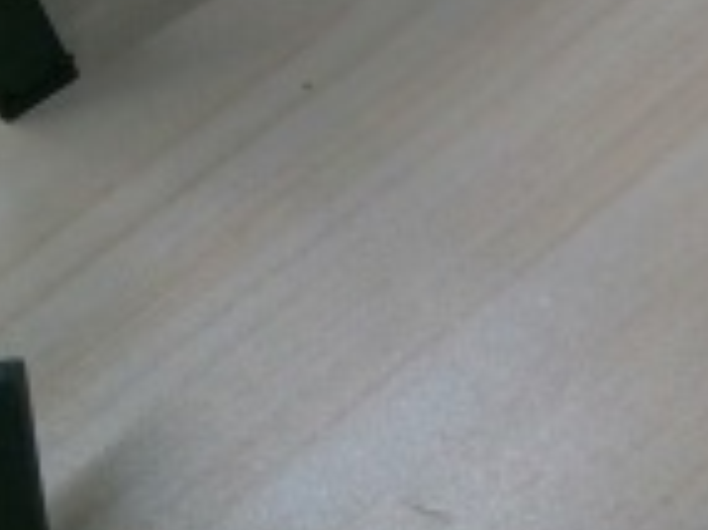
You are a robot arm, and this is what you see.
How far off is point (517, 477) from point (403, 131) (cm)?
5.0 cm
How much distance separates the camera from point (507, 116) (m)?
0.143 m
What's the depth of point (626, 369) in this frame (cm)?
12.3 cm
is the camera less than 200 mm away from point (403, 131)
yes
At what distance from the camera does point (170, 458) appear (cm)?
12.3 cm
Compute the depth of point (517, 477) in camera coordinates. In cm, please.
11.8 cm
